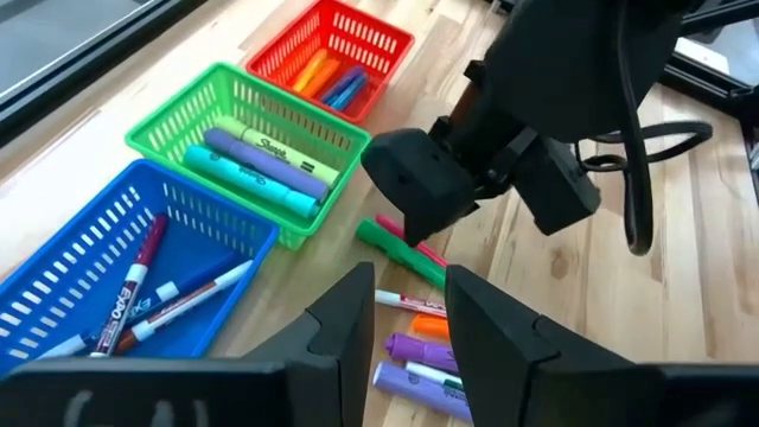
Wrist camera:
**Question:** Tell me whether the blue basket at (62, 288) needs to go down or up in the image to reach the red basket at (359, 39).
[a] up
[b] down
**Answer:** [a]

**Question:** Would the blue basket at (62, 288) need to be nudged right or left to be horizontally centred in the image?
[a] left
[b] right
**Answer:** [b]

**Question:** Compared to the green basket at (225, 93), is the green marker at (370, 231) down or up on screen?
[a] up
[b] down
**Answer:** [b]

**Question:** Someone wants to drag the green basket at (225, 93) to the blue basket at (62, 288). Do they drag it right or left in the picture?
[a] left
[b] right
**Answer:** [a]

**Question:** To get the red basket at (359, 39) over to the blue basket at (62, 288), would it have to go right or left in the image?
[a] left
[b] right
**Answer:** [a]

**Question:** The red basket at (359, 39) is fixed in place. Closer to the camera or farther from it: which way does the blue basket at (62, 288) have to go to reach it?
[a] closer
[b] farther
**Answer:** [b]

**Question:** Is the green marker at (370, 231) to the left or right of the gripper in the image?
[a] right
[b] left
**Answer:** [b]

